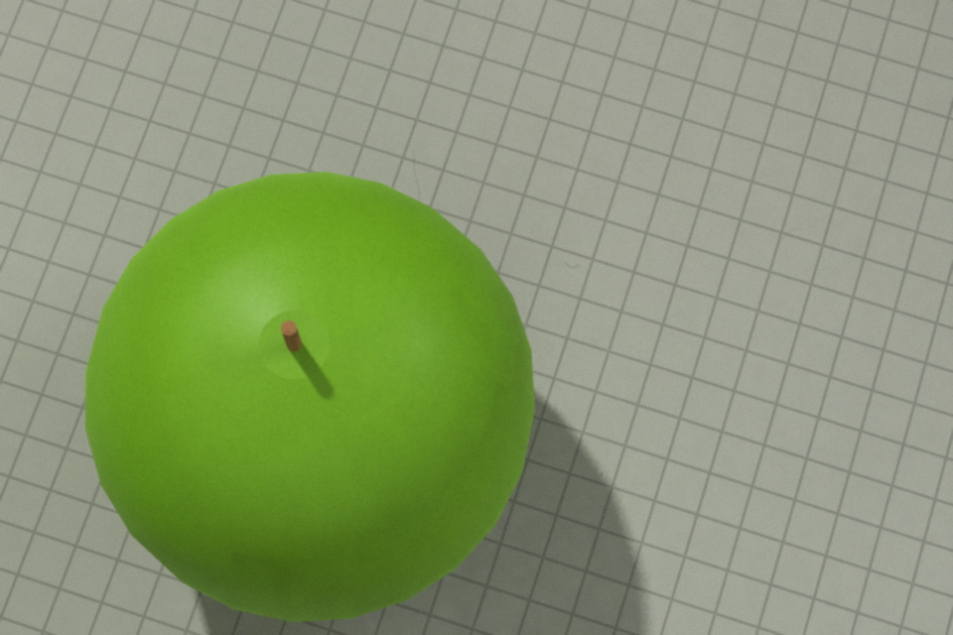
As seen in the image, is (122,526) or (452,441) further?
(122,526)

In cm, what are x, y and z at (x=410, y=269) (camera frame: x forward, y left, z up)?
(32.1, 1.1, 0.8)

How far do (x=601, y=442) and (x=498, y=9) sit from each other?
95mm

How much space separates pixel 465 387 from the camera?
0.32 metres

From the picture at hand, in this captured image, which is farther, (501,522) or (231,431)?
(501,522)

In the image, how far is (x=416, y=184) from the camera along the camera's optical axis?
0.40m

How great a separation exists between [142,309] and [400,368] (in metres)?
0.04

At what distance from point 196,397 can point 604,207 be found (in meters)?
0.12

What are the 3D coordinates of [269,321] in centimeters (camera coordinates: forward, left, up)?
(31.3, 3.3, -0.1)

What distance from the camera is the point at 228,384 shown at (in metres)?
0.31

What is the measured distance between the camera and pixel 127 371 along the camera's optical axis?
1.051ft

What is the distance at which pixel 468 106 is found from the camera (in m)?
0.40

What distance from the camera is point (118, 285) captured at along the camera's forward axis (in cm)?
33.6

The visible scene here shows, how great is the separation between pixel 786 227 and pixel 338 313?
11.9 centimetres

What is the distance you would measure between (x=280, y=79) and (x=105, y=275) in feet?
0.18

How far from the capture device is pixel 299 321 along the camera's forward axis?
12.30 inches

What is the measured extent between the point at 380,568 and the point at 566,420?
0.07 m

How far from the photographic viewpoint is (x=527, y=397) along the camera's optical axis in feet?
1.10

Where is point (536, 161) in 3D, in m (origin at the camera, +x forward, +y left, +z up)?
(0.398, -0.012, 0.032)

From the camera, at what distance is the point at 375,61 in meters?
0.40

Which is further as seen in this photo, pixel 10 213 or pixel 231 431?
pixel 10 213
